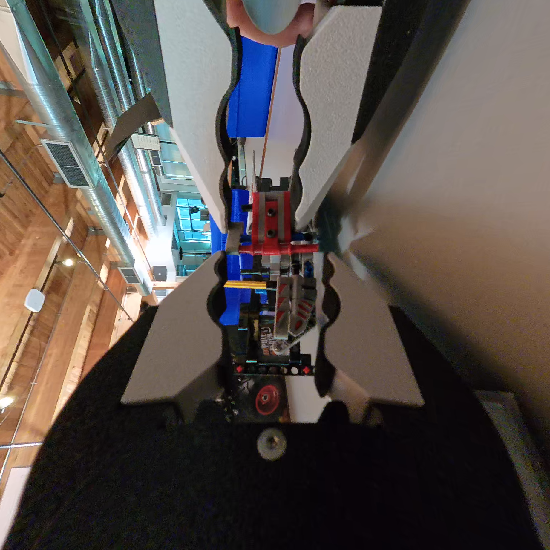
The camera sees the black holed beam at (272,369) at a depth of 169mm.
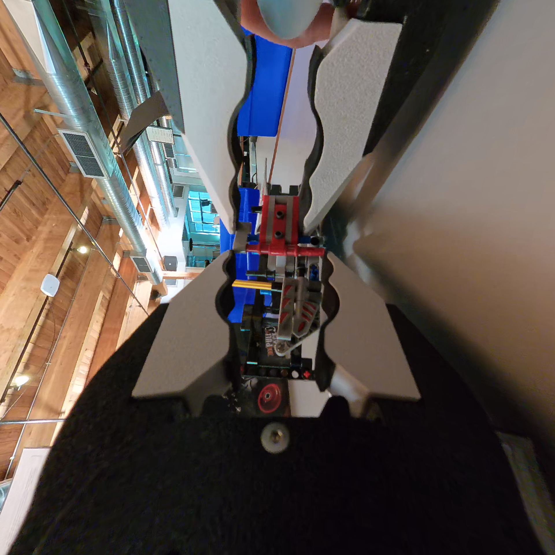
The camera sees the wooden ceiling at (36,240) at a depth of 3226mm.
